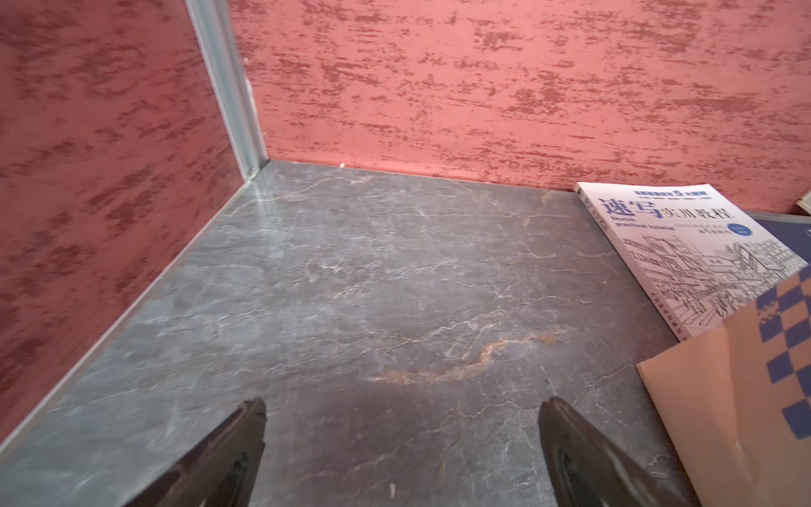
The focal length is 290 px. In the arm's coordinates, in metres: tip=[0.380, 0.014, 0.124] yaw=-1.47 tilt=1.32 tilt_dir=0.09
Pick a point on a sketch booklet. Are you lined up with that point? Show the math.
Sketch booklet: pixel (705, 259)
Where the gripper would land if lowered straight down: (389, 495)
Error right in the picture ≈ 0.349 m
Error up in the picture ≈ 0.199 m
Picture right, in the arm's axes = (cos(yaw), sin(yaw)) = (cos(-1.47), sin(-1.47)) = (0.101, -0.995)
Picture up, in the arm's axes = (-sin(yaw), cos(yaw)) = (0.995, 0.101)
Move = error right * picture right + error up * picture up = 0.349 * (0.101, -0.995) + 0.199 * (0.995, 0.101) = (0.233, -0.327) m
New position = tip + move = (0.380, 0.014) + (0.233, -0.327) = (0.613, -0.313) m
Length of the move = sqrt(0.233^2 + (-0.327)^2) = 0.402 m
Lined up (within 0.02 m)? 0.402 >= 0.02, so no
